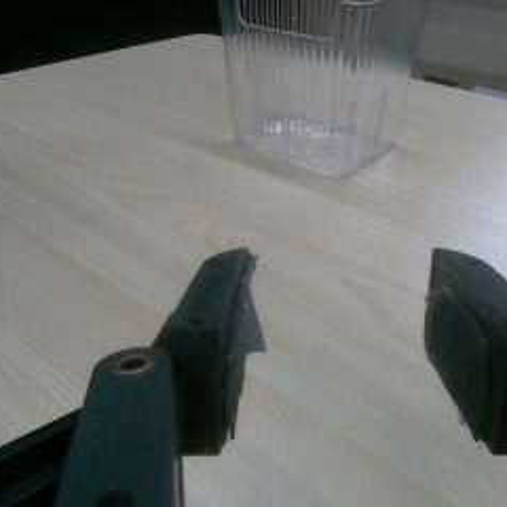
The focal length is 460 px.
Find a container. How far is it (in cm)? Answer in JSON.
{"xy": [322, 53], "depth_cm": 25.8}
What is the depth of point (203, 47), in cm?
55.8
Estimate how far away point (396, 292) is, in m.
0.216
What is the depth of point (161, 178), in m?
0.296
